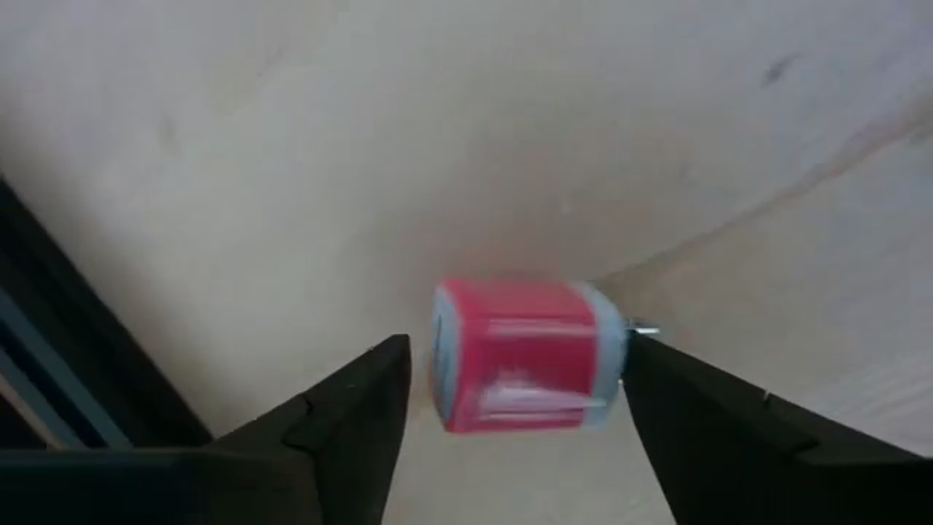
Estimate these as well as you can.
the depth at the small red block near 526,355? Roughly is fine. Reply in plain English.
The camera is 0.09m from the small red block near 526,355.
